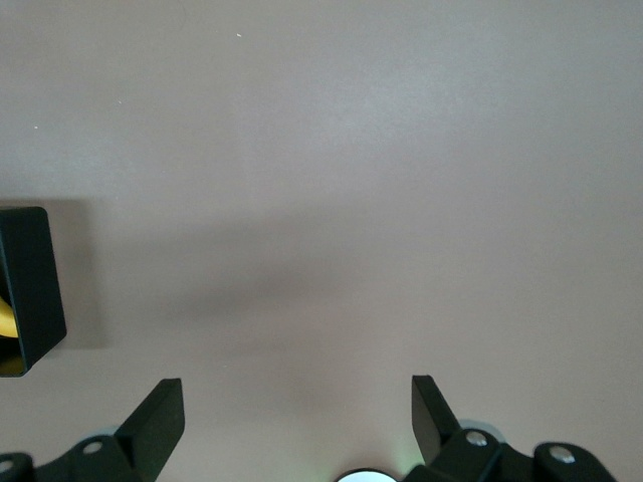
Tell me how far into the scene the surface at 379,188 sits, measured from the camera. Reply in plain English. The surface at 379,188 lies at roughly 58.2 cm from the camera.
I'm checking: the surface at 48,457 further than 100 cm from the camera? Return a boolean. False
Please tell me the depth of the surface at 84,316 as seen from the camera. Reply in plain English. Looking through the camera, the surface at 84,316 is about 64.8 cm away.
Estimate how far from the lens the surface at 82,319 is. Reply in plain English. In this image, the depth of the surface at 82,319 is roughly 64.9 cm.
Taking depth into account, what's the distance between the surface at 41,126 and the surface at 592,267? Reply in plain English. The actual distance between the surface at 41,126 and the surface at 592,267 is close to 86.7 cm.
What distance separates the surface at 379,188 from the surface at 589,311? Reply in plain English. A string stretched from the surface at 379,188 to the surface at 589,311 would measure 39.3 cm.
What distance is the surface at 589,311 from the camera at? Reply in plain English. The range from the camera to the surface at 589,311 is 61.5 cm.
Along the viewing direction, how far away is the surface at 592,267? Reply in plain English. The depth of the surface at 592,267 is 59.8 cm.
